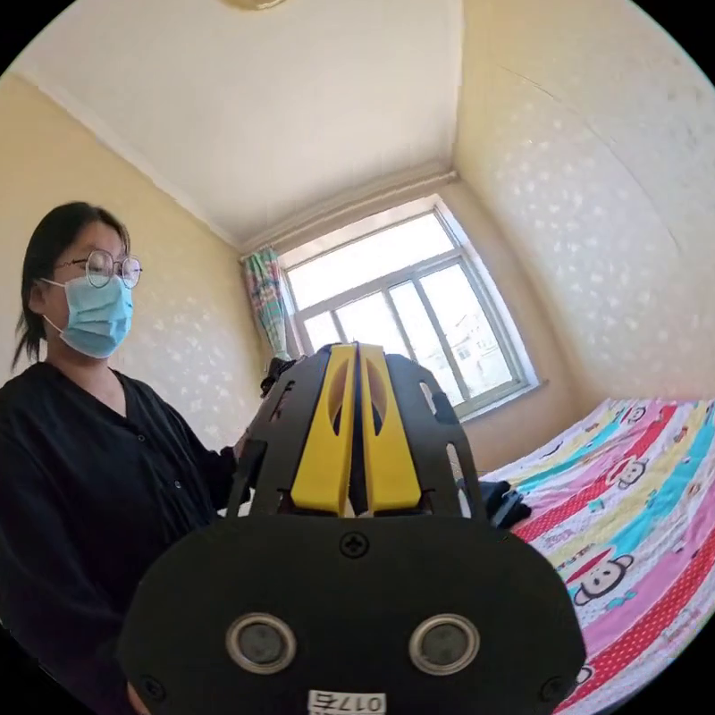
**depth of the spot at pixel 473,403
Round it.**
approximately 1.8 m

**How far away from the viewer does the spot at pixel 214,217 sit? Round it.**
approximately 1.7 m

**The spot at pixel 162,168 and the spot at pixel 382,128: which one is nearer to the camera?**
the spot at pixel 162,168

**Can you estimate how far the spot at pixel 214,217 is from the spot at pixel 385,247? Round it.**
approximately 1.6 m

**Depth reading at the spot at pixel 454,208? Round it.**
approximately 1.9 m

**I'm wondering how far the spot at pixel 454,208 is from the spot at pixel 564,264. Round it.**
approximately 1.1 m

**Who's closer to the camera, the spot at pixel 564,264 or the spot at pixel 385,247?**
the spot at pixel 564,264

